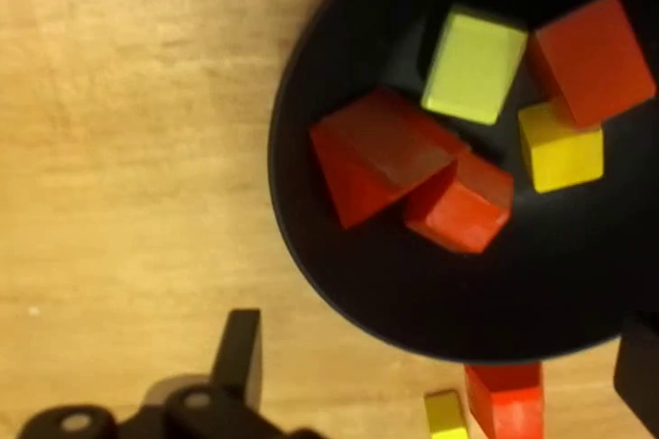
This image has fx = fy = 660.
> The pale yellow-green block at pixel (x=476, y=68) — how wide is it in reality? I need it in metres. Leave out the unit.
0.03
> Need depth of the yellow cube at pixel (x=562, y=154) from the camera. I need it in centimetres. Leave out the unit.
25
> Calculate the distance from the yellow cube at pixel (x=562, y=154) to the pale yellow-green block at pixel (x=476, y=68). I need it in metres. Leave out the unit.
0.05
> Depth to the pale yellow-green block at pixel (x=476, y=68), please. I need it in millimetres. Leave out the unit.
230
